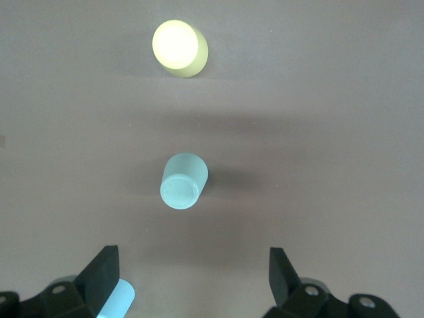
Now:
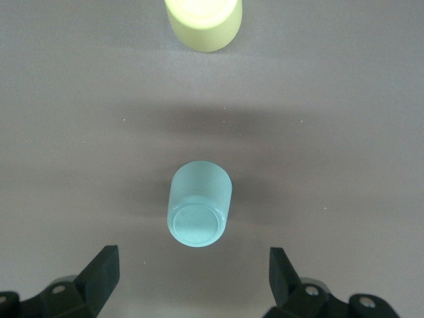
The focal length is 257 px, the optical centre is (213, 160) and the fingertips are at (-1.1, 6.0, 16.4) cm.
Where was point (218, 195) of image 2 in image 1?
[195, 174]
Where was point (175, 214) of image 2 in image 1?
[165, 186]
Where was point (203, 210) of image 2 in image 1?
[184, 184]
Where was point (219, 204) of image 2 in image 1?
[195, 180]
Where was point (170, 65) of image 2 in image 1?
[160, 87]
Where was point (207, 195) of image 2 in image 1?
[187, 174]
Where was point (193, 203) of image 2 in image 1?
[177, 179]
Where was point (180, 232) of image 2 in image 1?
[168, 198]
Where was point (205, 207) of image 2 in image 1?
[185, 181]
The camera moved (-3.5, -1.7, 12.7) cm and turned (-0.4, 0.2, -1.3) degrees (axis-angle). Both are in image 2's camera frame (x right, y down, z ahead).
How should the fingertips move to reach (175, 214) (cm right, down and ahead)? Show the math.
In image 1: (165, 186)
Lens distortion: small
Corrected for the turn = (165, 186) rotated by (0.4, -0.2, 1.3) degrees = (164, 183)
Shift in y = 183 - 214 = -31 px
Pixels from centre = 183 - 160 = 23 px
Depth = (focal length * move down - pixels from centre * move ahead) / shift = (257 * (-1.7) - 23 * 12.7) / (-31) = (-436.9 - 292.1) / (-31) = -729 / (-31) = 23.5 cm
Right of the camera = (x - centre x) * depth / focal length = (175 - 213) * 23.5 / 257 = -3.5 cm
Down from the camera = (y - centre y) * depth / focal length = (214 - 160) * 23.5 / 257 = 4.9 cm
From the fingertips = (right, down, depth) - fingertips = (-3.5, 4.9, 23.5) - (-1.1, 6.0, 16.4) = (-2.4, -1.1, 7.1) cm
If I closed now, would that point be between the fingertips? no
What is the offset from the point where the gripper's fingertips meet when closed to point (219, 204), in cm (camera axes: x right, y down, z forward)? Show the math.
In image 1: (195, 180)
Lens distortion: small
Corrected for the turn = (195, 180) rotated by (0.4, -0.2, 1.3) degrees = (194, 178)
Shift in y = 178 - 204 = -26 px
Pixels from centre = 178 - 160 = 18 px
Depth = (focal length * move down - pixels from centre * move ahead) / shift = (257 * (-1.7) - 18 * 12.7) / (-26) = (-436.9 - 228.6) / (-26) = -665.5 / (-26) = 25.6 cm
Right of the camera = (x - centre x) * depth / focal length = (219 - 213) * 25.6 / 257 = 0.6 cm
Down from the camera = (y - centre y) * depth / focal length = (204 - 160) * 25.6 / 257 = 4.4 cm
From the fingertips = (right, down, depth) - fingertips = (0.6, 4.4, 25.6) - (-1.1, 6.0, 16.4) = (1.7, -1.6, 9.2) cm
If I closed now, would that point be between the fingertips? no
